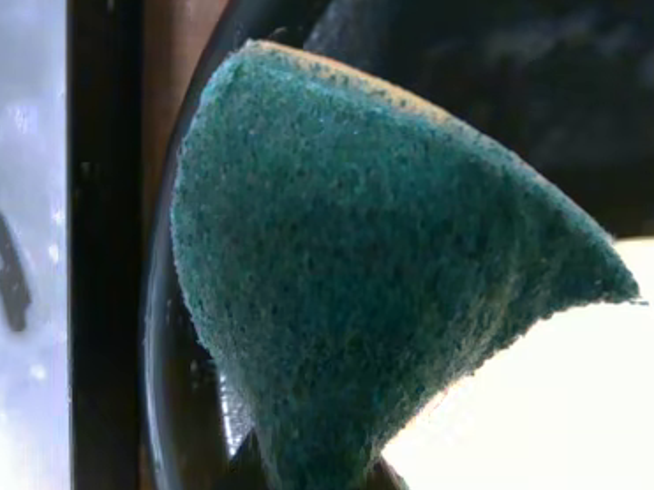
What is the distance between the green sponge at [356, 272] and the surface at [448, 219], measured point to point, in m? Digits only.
0.013
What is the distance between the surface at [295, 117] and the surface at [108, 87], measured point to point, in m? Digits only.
0.102
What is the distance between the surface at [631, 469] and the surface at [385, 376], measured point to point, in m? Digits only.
0.114
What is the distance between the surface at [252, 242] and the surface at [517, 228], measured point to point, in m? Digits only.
0.035
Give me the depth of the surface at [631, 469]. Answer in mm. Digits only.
151
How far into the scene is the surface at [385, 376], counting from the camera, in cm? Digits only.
7.4
